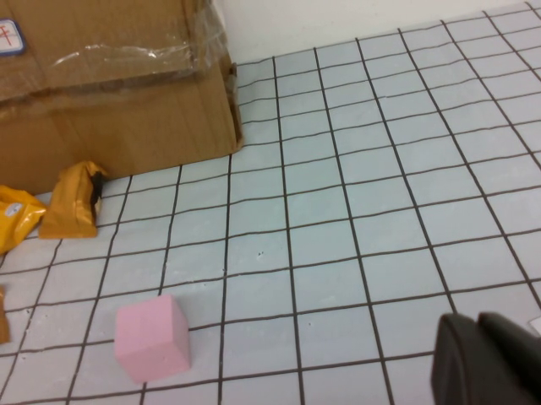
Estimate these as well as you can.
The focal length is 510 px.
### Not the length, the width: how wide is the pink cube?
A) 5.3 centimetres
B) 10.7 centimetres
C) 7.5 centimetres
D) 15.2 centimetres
A)

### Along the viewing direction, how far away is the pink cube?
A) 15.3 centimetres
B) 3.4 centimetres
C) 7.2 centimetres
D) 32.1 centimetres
D)

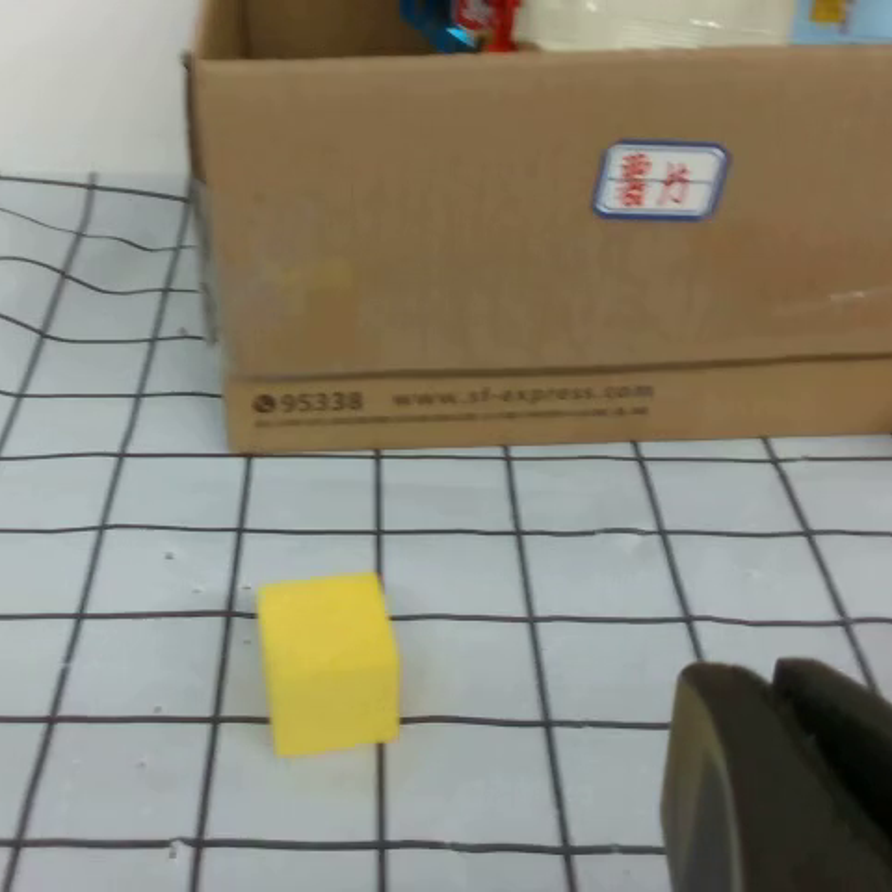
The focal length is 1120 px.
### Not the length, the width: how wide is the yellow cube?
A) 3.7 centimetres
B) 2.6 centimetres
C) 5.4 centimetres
A)

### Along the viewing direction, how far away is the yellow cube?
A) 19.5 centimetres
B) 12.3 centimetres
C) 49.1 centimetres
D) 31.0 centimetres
D)

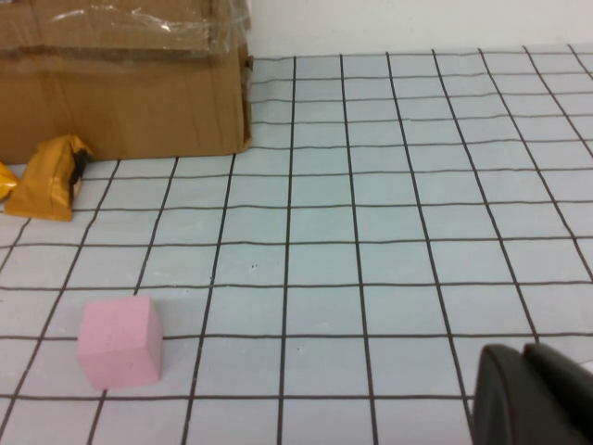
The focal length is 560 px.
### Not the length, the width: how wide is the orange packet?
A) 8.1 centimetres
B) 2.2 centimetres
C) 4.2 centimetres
C)

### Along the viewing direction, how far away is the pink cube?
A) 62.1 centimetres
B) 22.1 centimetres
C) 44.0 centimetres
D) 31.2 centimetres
D)

